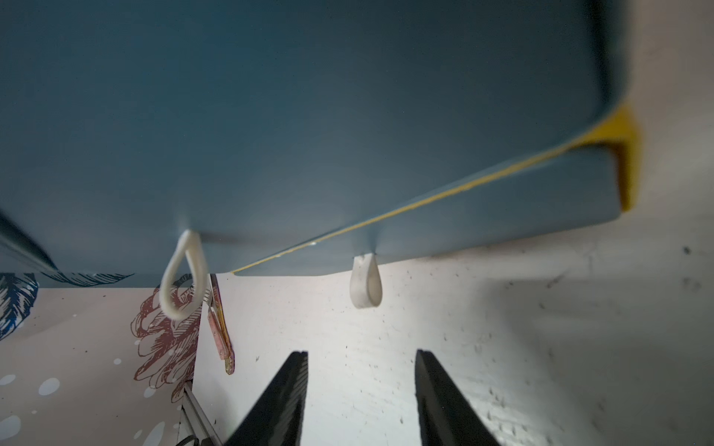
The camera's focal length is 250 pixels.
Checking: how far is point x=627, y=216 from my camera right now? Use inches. 3.5
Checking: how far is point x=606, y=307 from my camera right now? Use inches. 3.5
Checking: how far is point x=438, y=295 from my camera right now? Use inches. 5.4
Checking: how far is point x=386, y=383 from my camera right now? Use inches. 6.0
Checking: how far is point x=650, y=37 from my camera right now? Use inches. 3.6
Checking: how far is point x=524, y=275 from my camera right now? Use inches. 4.3
